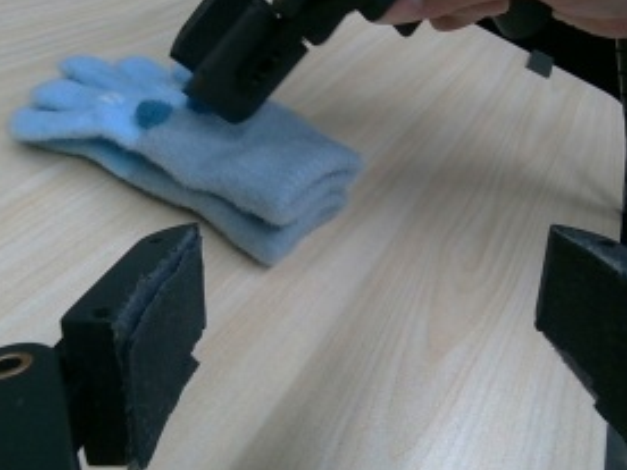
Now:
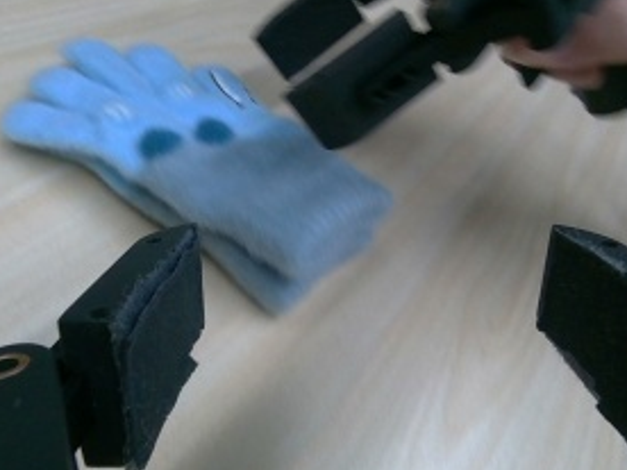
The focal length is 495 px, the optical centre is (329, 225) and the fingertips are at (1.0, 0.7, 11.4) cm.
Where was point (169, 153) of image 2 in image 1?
[161, 121]
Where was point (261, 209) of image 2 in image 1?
[245, 168]
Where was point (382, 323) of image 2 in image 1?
[364, 269]
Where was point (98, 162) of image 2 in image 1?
[99, 141]
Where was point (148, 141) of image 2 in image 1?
[142, 112]
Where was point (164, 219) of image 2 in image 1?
[162, 190]
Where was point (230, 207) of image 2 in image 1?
[217, 168]
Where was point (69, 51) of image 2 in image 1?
[63, 63]
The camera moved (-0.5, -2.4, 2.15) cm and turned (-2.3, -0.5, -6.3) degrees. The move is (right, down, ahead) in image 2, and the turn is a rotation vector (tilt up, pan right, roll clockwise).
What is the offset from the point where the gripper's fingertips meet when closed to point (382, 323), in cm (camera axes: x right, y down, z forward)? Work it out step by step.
In image 1: (364, 269)
Lens distortion: small
Without the rotation = (364, 269) rotated by (2.3, 0.5, 6.3) degrees = (364, 253)
Parallax in y = 253 - 323 = -70 px
Pixels from centre = 253 - 225 = 28 px
Depth = (focal length * move down - pixels from centre * move ahead) / parallax = (495 * (-2.4) - 28 * 2.15) / (-70) = (-1188 - 60.2) / (-70) = -1248.2 / (-70) = 17.8 cm
Right of the camera = (x - centre x) * depth / focal length = (382 - 329) * 17.8 / 495 = 1.9 cm
Down from the camera = (y - centre y) * depth / focal length = (323 - 225) * 17.8 / 495 = 3.5 cm
Offset = (right, down, depth) - fingertips = (1.9, 3.5, 17.8) - (1.0, 0.7, 11.4) = (0.9, 2.8, 6.4) cm
Between the fingers? no
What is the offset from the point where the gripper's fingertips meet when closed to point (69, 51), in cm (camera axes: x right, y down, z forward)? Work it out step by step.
In image 1: (63, 63)
Lens distortion: small
Without the rotation = (63, 63) rotated by (2.3, 0.5, 6.3) degrees = (85, 13)
Parallax in y = 13 - 51 = -38 px
Pixels from centre = 13 - 225 = -212 px
Depth = (focal length * move down - pixels from centre * move ahead) / parallax = (495 * (-2.4) - (-212) * 2.15) / (-38) = (-1188 - (-455.8)) / (-38) = -732.2 / (-38) = 19.3 cm
Right of the camera ≈ -10.3 cm
Down from the camera ≈ -6.9 cm
Offset = (right, down, depth) - fingertips = (-10.3, -6.9, 19.3) - (1.0, 0.7, 11.4) = (-11.3, -7.6, 7.9) cm
Between the fingers? no
